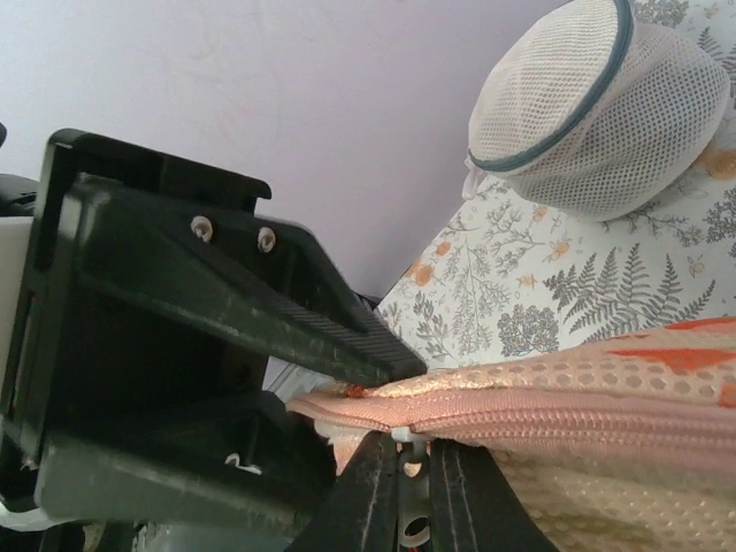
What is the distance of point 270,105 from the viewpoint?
0.547m

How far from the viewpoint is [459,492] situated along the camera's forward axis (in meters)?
0.066

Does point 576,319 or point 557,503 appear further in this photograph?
point 576,319

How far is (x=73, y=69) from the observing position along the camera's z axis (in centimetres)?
48.9

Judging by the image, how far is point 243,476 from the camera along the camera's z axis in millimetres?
113

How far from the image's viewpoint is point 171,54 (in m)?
0.501

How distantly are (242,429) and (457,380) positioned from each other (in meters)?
0.083

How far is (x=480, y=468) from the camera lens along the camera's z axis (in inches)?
2.85

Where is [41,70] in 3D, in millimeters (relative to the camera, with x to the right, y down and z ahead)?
(-300, -190, 484)

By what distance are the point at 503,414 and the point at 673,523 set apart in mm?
41

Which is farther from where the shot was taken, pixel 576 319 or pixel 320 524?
pixel 576 319

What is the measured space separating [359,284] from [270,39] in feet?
1.069

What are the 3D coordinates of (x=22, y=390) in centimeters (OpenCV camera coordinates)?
(-8.3, 2.8, 12.6)

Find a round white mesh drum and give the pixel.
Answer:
(595, 109)

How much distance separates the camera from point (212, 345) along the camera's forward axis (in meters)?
0.153

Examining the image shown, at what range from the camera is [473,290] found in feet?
1.694

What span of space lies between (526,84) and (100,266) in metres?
0.337

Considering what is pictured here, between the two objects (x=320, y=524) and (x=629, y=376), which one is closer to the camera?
(x=320, y=524)
